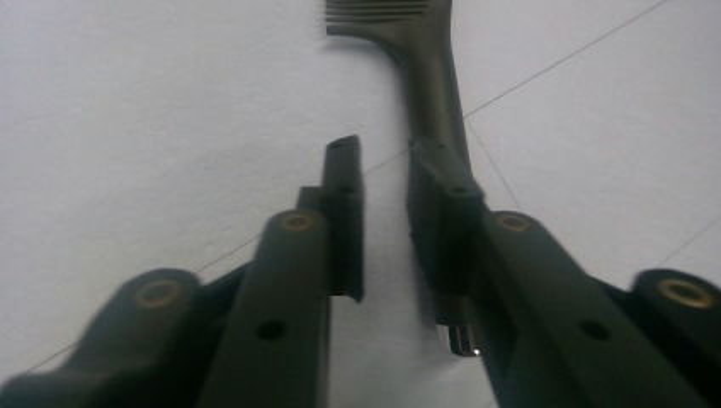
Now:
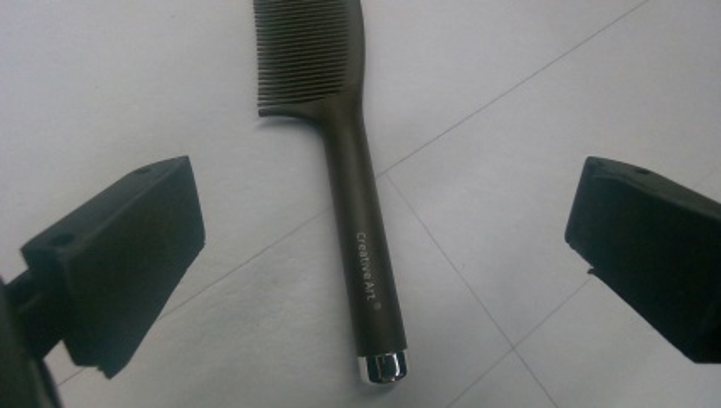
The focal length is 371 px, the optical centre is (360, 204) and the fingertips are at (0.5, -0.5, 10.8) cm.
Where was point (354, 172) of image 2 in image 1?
[442, 112]
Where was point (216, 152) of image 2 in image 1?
[272, 74]
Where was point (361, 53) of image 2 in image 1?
out of view
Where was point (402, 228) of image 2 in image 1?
[481, 183]
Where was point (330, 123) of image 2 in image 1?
[414, 51]
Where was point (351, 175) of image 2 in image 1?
[438, 116]
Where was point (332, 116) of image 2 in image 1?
[416, 43]
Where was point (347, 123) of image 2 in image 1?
[435, 53]
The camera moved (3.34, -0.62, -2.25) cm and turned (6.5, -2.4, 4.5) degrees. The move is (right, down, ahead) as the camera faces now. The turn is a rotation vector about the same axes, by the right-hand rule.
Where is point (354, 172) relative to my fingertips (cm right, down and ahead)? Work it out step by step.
In image 1: (442, 112)
Lens distortion: small
Corrected for the turn = (442, 112) rotated by (-6.5, 2.4, -4.5) degrees = (451, 148)
Disparity in x = 451 - 354 = 97 px
Pixels from centre = 451 - 360 = 91 px
Depth = (focal length · move right - pixels from centre · move ahead) / disparity = (371 · 3.34 - 91 · (-2.25)) / 97 = (1239.14 - (-204.75)) / 97 = 1443.89 / 97 = 14.9 cm
Right of the camera = (x - centre x) · depth / focal length = (354 - 360) · 14.9 / 371 = -0.2 cm
Down from the camera = (y - centre y) · depth / focal length = (172 - 204) · 14.9 / 371 = -1.3 cm
Offset = (right, down, depth) - fingertips = (-0.2, -1.3, 14.9) - (0.5, -0.5, 10.8) = (-0.7, -0.8, 4.1) cm
Would closing now pinch that exact spot? no
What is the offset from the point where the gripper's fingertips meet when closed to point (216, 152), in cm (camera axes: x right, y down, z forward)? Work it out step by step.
In image 1: (272, 74)
Lens distortion: small
Corrected for the turn = (272, 74) rotated by (-6.5, 2.4, -4.5) degrees = (283, 127)
Disparity in x = 283 - 216 = 67 px
Pixels from centre = 283 - 360 = -77 px
Depth = (focal length · move right - pixels from centre · move ahead) / disparity = (371 · 3.34 - (-77) · (-2.25)) / 67 = (1239.14 - 173.25) / 67 = 1065.89 / 67 = 15.9 cm
Right of the camera = (x - centre x) · depth / focal length = (216 - 360) · 15.9 / 371 = -6.2 cm
Down from the camera = (y - centre y) · depth / focal length = (152 - 204) · 15.9 / 371 = -2.2 cm
Offset = (right, down, depth) - fingertips = (-6.2, -2.2, 15.9) - (0.5, -0.5, 10.8) = (-6.7, -1.7, 5.1) cm
Would closing now pinch that exact spot? no
